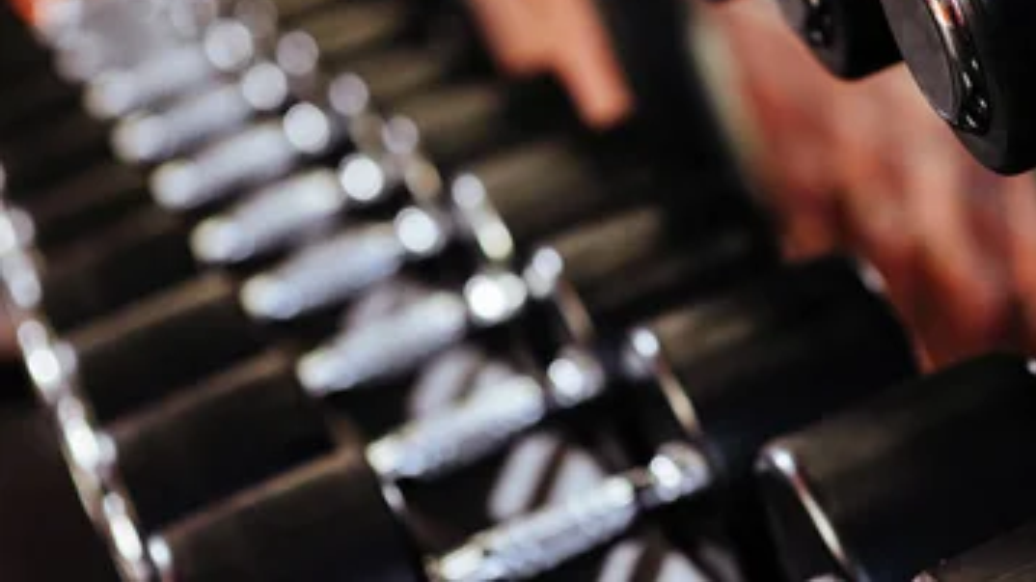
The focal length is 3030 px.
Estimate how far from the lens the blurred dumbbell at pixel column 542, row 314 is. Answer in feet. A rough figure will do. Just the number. 5
